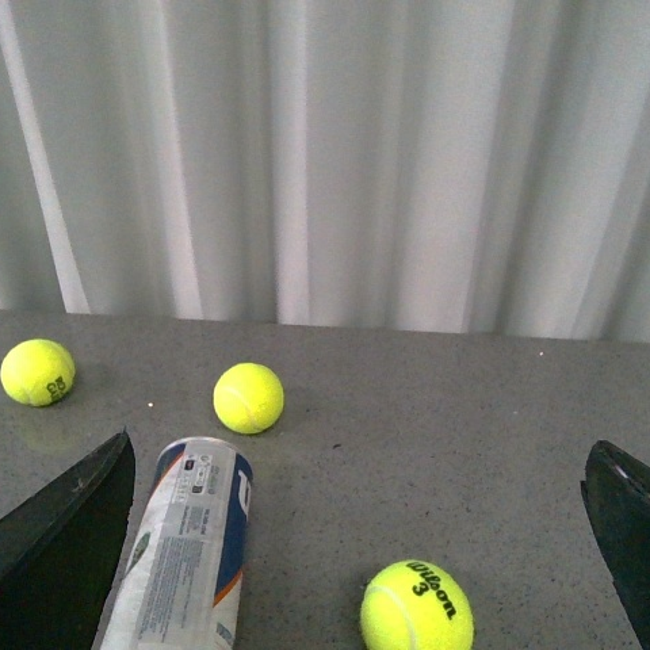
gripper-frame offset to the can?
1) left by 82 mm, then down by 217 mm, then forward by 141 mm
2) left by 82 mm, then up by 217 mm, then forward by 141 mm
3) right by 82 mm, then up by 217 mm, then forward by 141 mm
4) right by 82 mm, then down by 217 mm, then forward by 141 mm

1) left by 82 mm, then down by 217 mm, then forward by 141 mm

